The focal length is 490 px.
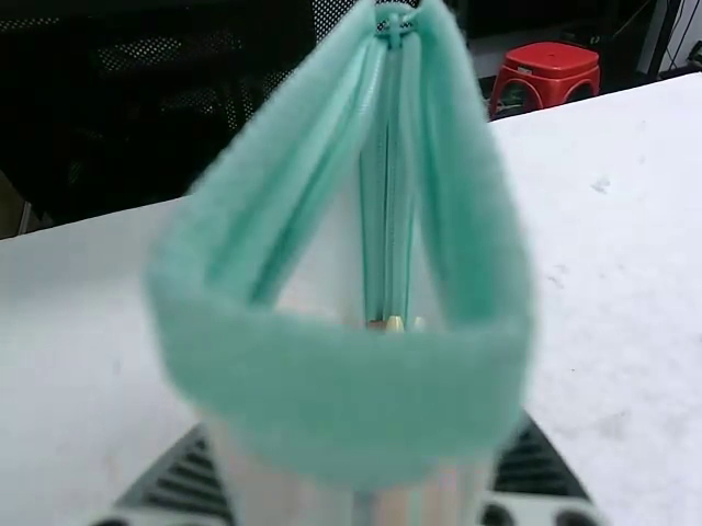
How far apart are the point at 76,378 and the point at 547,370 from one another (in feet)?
0.908

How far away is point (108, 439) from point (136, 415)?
0.018 m

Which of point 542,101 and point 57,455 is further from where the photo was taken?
point 542,101

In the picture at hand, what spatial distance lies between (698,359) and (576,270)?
0.090 metres

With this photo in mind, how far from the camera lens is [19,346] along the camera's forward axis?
1.051 ft

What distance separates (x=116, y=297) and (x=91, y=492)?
0.469 feet

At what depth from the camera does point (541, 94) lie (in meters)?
1.601

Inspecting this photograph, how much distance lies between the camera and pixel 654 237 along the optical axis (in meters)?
0.365

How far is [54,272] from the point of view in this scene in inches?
14.74

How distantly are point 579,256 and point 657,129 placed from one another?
231 mm

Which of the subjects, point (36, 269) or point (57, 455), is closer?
point (57, 455)

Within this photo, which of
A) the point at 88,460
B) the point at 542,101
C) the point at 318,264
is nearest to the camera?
the point at 88,460

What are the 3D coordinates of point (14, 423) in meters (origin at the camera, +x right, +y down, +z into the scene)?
(-0.188, 0.087, 0.276)

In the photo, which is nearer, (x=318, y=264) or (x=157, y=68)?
(x=318, y=264)

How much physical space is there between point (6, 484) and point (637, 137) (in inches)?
21.95

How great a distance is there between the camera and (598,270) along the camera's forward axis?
0.342m

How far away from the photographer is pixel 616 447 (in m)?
0.246

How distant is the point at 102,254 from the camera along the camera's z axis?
386 millimetres

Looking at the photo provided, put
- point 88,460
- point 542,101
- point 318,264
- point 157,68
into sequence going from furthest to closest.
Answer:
point 542,101 → point 157,68 → point 318,264 → point 88,460

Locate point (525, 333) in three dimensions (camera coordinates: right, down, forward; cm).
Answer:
(10.3, 3.9, 29.3)

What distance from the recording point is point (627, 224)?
14.91 inches

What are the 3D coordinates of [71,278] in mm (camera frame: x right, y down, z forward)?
(-206, 8, 367)

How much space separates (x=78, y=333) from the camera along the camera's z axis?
325 millimetres
